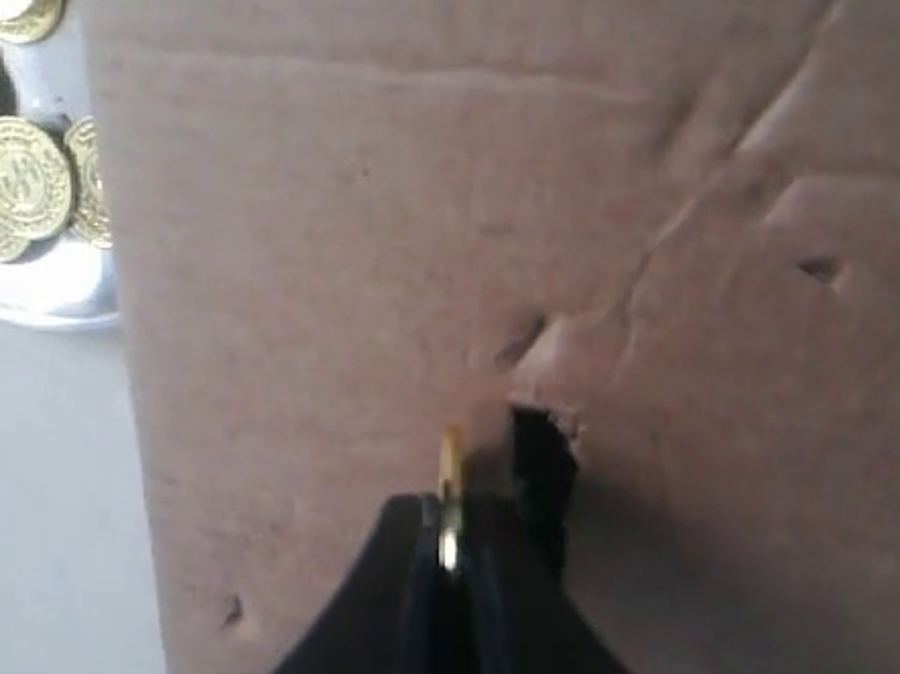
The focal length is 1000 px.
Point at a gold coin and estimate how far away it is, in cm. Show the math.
Position in the image: (19, 165)
Opposite edges: (23, 120), (23, 236)
Span in pixels = 236 - 120 = 116 px
Physical span ~ 3.3 cm
Distance = focal length * physical span / span in pixels = 1000 * 3.3 / 116 = 28.4 cm
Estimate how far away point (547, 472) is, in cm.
12.8
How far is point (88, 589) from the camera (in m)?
0.350
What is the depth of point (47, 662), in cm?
37.3
